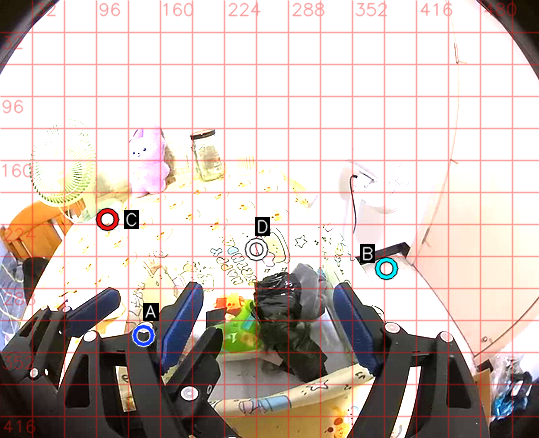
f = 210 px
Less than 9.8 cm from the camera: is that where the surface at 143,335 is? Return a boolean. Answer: true
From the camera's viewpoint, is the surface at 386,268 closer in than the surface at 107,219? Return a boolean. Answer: false
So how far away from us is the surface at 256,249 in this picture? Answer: The surface at 256,249 sits about 20.6 cm away.
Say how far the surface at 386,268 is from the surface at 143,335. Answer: Straight line: 135.5 cm.
